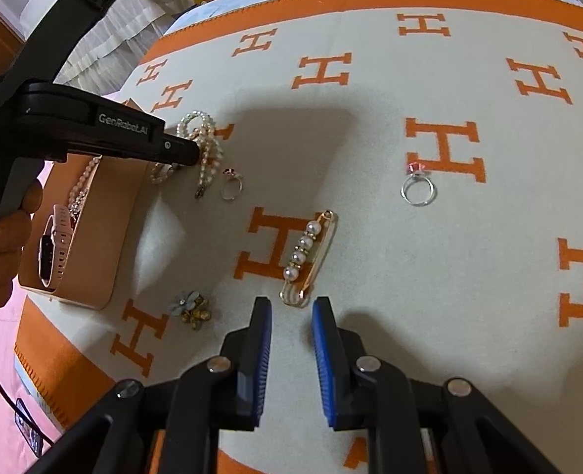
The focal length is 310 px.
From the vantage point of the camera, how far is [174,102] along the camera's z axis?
0.276m

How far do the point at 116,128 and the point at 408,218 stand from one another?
14.7cm

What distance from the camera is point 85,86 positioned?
1.353 metres

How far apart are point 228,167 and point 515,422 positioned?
0.228 meters

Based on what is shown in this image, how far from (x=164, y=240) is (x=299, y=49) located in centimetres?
20.2

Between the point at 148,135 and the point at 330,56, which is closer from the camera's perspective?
the point at 148,135

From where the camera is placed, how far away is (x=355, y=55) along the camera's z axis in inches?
8.25

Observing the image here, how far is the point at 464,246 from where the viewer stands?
0.425 feet

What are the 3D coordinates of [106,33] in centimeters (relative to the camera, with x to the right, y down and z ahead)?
(-88.5, -95.5, 99.1)

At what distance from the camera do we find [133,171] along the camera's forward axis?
0.755 feet

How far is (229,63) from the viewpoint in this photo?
10.68 inches

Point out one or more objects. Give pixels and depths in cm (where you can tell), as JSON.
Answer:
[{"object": "flower brooch", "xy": [191, 309], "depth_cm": 16.2}, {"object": "red-stone ring", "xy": [232, 182]}, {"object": "pearl pin", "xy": [301, 258], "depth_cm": 15.5}, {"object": "pink-stone ring", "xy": [419, 185]}]

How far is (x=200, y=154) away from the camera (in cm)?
22.1

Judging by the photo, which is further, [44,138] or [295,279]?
[295,279]

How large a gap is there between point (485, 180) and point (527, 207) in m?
0.028

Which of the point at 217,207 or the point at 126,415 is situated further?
the point at 217,207

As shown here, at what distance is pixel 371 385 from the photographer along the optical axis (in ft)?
0.240

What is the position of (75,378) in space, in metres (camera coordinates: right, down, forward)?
(-0.179, 0.120, 0.185)
